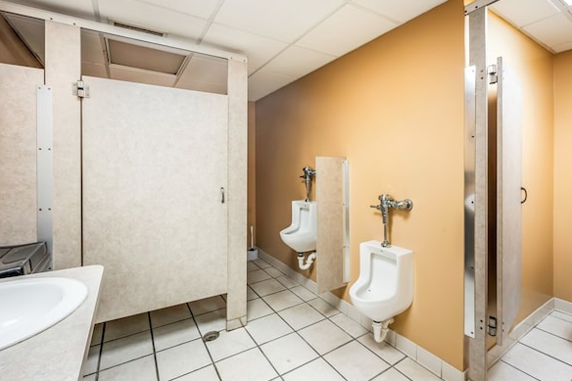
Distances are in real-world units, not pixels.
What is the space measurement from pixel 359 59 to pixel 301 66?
640 millimetres

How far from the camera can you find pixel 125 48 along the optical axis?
2.29 metres

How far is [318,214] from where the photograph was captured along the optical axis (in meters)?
2.33

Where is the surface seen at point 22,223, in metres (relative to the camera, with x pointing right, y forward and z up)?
(-1.61, 1.61, -0.20)

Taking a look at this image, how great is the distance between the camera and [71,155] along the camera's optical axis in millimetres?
1725

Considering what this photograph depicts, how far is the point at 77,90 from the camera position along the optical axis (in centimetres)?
173

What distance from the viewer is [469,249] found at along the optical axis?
5.17 ft

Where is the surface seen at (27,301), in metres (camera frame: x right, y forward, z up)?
(-1.06, 1.09, -0.46)

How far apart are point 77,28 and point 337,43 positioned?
186cm

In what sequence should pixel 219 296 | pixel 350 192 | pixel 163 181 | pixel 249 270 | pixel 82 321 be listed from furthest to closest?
pixel 249 270, pixel 219 296, pixel 350 192, pixel 163 181, pixel 82 321

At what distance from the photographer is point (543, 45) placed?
2.15 meters

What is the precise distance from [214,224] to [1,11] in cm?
186

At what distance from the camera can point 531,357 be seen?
1888 mm

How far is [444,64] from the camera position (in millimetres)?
1668

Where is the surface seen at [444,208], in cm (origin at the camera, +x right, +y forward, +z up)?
(103, 171, -11)

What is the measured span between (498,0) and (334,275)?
2.17 metres

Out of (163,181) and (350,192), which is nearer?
(163,181)

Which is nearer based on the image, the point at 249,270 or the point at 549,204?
the point at 549,204

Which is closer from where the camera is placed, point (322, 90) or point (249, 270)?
point (322, 90)

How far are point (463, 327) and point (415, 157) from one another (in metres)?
1.11

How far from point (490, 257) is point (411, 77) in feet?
4.26

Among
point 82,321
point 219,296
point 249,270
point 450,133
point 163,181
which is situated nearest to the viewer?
point 82,321

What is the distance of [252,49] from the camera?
2.30 metres
